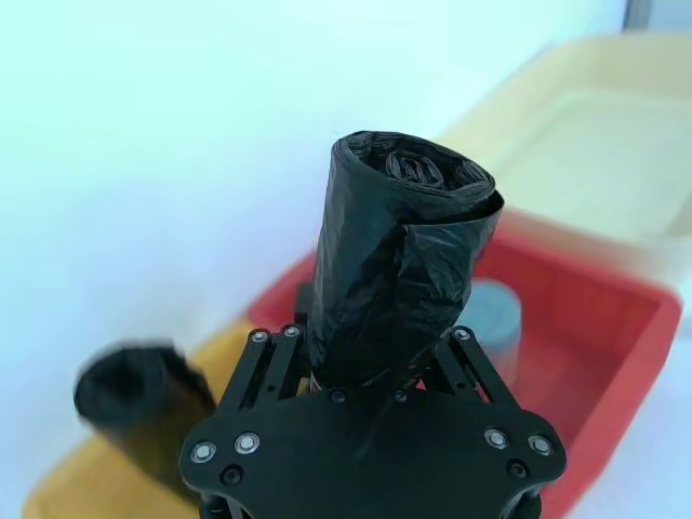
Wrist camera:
1. Determine the length of the thick black plastic garbage-bag roll at x=407, y=261.
Options: 7.3 cm | 10.9 cm
7.3 cm
2. Would the thick black plastic garbage-bag roll at x=407, y=261 make it through a 2 cm-wide passage?
Options: No | Yes
No
3. Tell me the distance from the viewpoint to the thick black plastic garbage-bag roll at x=407, y=261.
Options: 5.3 cm | 38.7 cm | 10.3 cm | 19.9 cm
10.3 cm
